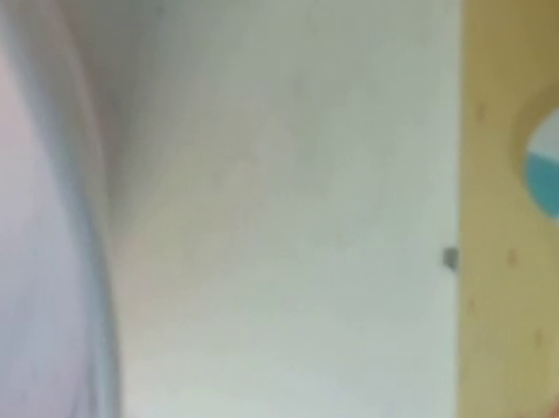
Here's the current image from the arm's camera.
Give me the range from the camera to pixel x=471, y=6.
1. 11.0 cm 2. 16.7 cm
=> 1
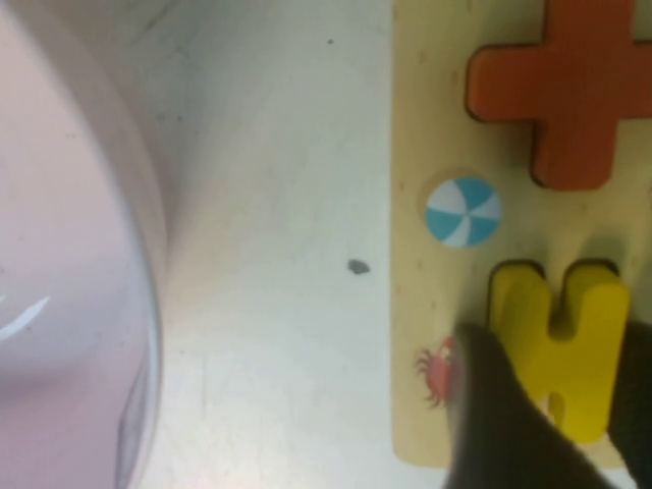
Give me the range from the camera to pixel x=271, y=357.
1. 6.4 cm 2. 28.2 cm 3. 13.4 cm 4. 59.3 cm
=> 3
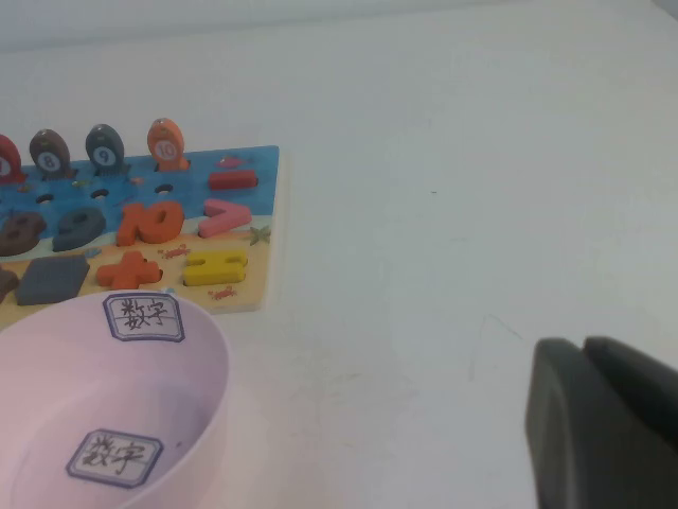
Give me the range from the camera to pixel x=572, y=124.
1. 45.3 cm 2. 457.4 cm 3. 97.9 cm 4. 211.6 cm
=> 1
